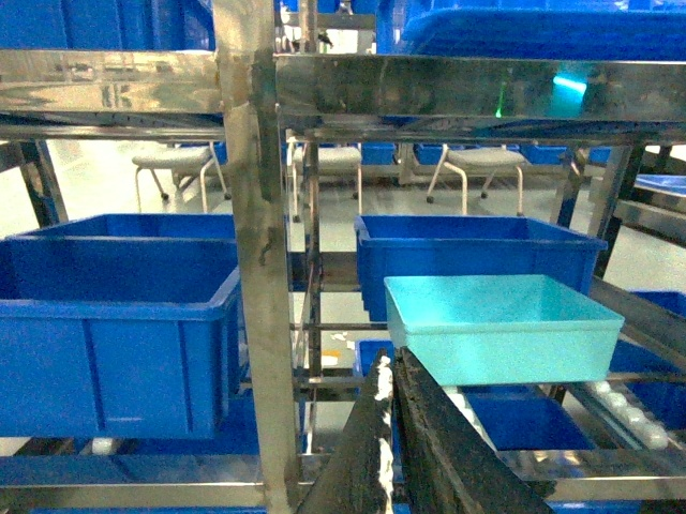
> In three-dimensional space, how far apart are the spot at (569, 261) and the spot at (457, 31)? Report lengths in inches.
Around 27 inches, point to point.
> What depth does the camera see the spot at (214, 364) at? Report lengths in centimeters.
Approximately 48 centimeters.
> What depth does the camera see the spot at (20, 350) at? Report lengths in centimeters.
It's 45 centimeters away.
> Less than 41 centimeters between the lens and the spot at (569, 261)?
Nope
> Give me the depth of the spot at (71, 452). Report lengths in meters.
About 0.52 meters.
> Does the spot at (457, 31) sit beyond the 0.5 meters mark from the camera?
Nope
